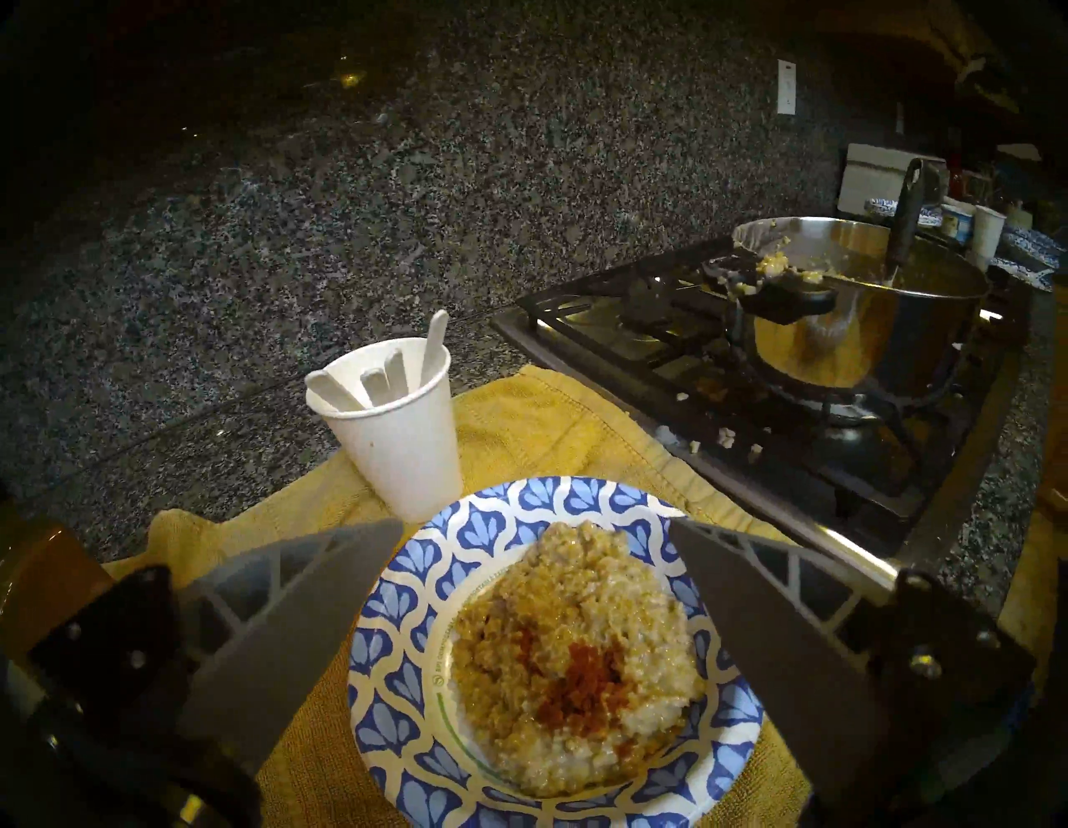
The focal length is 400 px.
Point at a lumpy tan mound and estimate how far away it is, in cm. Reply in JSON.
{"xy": [583, 635], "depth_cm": 18.0}
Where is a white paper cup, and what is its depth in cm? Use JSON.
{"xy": [399, 441], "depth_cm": 22.9}
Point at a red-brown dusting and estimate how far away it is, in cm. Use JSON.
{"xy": [583, 676], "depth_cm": 16.3}
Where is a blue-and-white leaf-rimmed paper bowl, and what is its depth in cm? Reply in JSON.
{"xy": [406, 584], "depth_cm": 19.9}
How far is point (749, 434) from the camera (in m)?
0.290
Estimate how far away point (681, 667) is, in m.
0.165
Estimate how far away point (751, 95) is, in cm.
65.4
